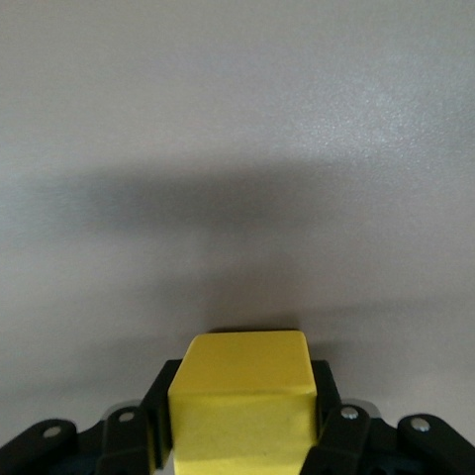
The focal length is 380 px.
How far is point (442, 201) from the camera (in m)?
0.155
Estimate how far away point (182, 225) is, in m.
0.161
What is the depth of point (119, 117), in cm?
15.4
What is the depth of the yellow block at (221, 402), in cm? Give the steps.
Real span ~ 4.8 cm
Endpoints: (168, 402), (316, 402)
Span in the image = 316 - 168 = 148 px
Depth = focal length * real span / span in the image = 380 * 4.8 / 148 = 12.3 cm
